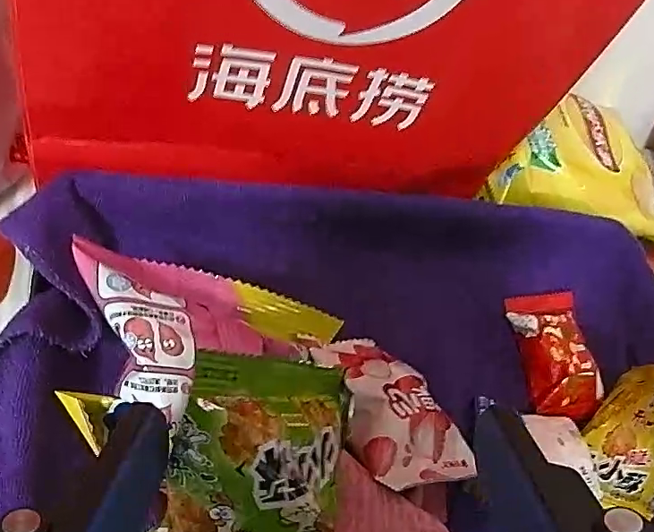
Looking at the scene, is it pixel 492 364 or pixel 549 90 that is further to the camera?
pixel 492 364

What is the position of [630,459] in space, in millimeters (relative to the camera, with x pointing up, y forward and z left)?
(-90, 218, -142)

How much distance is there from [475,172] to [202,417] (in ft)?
0.61

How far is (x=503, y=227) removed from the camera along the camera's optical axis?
0.939 feet

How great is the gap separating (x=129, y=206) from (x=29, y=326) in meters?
0.07

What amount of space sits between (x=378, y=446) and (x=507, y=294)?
5.69 inches

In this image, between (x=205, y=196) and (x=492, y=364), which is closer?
(x=205, y=196)

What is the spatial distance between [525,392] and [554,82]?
148 mm

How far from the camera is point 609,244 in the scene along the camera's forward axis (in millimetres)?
310

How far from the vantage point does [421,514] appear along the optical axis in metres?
0.16

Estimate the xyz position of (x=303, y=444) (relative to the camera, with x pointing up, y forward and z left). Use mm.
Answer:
(-46, 138, 6)

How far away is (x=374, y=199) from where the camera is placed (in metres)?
0.26

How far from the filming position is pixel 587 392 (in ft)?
0.84

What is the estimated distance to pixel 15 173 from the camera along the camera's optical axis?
23.5 cm

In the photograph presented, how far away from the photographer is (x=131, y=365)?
0.14 m

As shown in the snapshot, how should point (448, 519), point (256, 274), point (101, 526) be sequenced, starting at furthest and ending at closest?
point (256, 274) → point (448, 519) → point (101, 526)

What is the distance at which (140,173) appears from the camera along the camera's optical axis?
0.22m

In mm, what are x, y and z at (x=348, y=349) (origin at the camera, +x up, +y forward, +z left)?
(-31, 204, -8)

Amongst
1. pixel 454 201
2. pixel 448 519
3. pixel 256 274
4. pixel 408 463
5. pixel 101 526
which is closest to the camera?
pixel 101 526

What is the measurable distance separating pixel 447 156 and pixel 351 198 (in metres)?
0.05

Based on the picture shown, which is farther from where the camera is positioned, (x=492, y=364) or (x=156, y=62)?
(x=492, y=364)

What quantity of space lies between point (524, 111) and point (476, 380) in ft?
0.42

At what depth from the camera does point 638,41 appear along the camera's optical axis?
35.1 cm
